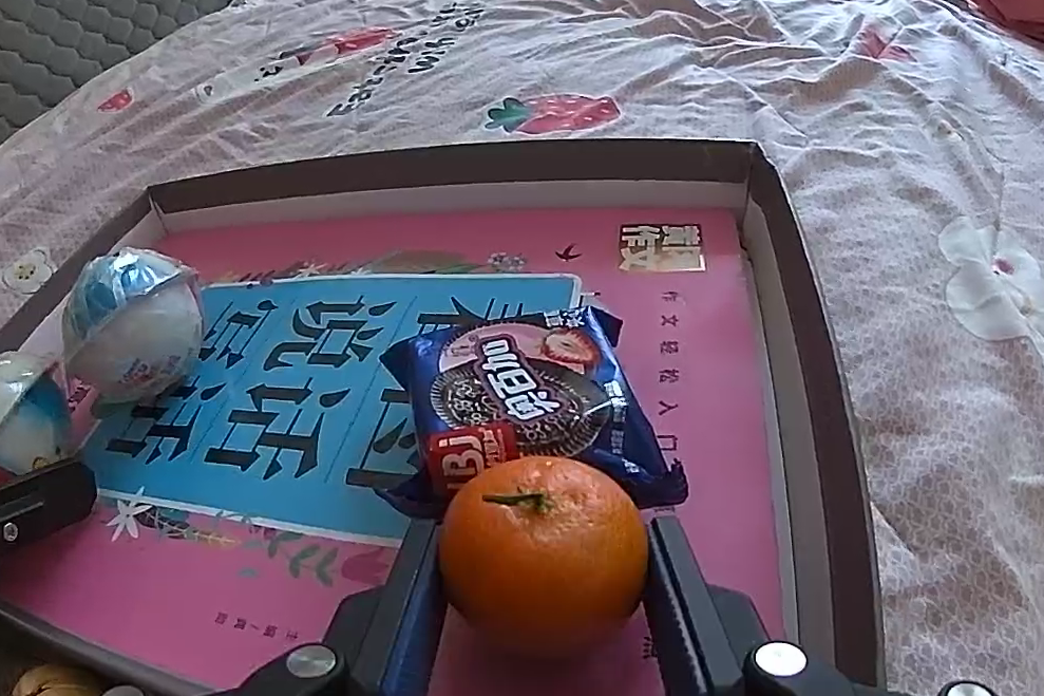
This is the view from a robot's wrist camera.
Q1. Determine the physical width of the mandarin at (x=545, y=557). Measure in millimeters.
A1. 35

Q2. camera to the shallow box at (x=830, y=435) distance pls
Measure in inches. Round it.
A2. 5

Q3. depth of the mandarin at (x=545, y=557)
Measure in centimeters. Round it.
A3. 10

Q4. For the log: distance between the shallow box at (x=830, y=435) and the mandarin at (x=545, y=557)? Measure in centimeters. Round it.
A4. 8

